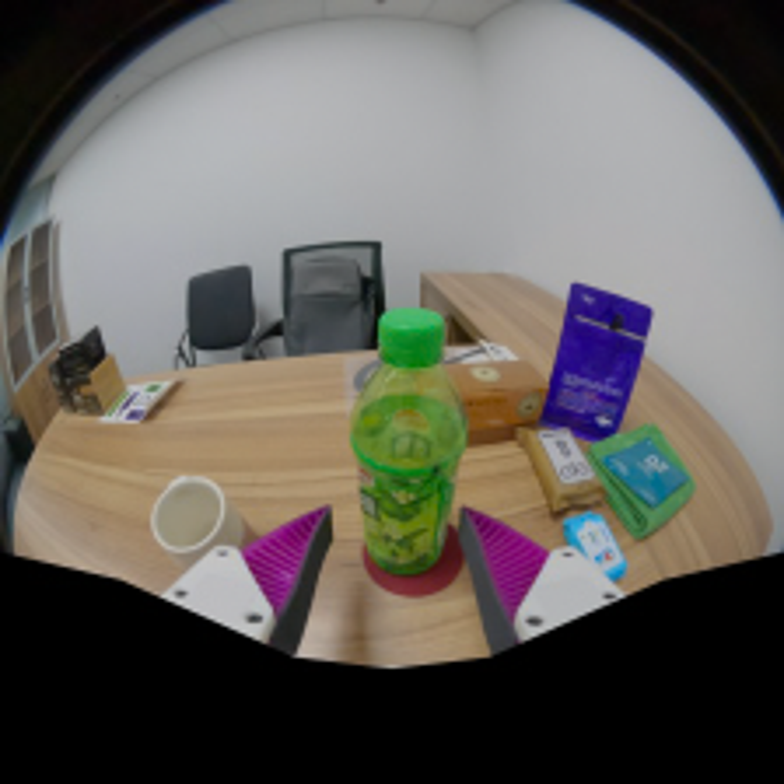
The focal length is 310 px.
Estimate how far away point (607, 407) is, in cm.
32.7
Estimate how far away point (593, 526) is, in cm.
21.8
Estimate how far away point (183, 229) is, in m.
1.186
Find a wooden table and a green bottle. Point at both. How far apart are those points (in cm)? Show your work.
Wooden table: pixel (264, 439), depth: about 36.4 cm
Green bottle: pixel (407, 481), depth: about 15.1 cm
Gap in the image plane: about 17.4 cm
Depth gap = 36.4 - 15.1 = 21.3 cm
Total distance = sqrt(gap in the image plane^2 + depth gap^2) = sqrt(17.4^2 + 21.3^2) = 27.5 cm
